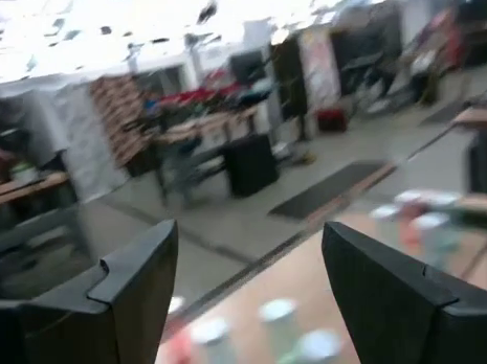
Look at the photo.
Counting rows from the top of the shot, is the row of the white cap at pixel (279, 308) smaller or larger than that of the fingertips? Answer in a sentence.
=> The row number is larger for the white cap at pixel (279, 308).
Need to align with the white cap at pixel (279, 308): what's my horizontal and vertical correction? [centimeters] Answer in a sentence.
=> Lining the jaws up with the white cap at pixel (279, 308) requires a translation of 3.3 centimeters right and 14.1 centimeters down.
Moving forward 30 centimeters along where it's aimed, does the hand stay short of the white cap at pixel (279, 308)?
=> no
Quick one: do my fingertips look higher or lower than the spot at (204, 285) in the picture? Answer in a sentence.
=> In the picture, the fingertips appear higher than the spot at (204, 285).
